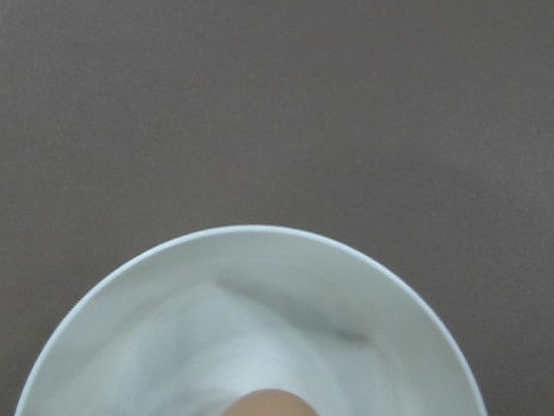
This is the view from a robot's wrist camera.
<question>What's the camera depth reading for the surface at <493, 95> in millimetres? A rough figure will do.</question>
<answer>210</answer>
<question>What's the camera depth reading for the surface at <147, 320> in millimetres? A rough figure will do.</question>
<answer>179</answer>
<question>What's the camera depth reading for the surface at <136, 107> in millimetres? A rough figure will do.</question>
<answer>196</answer>
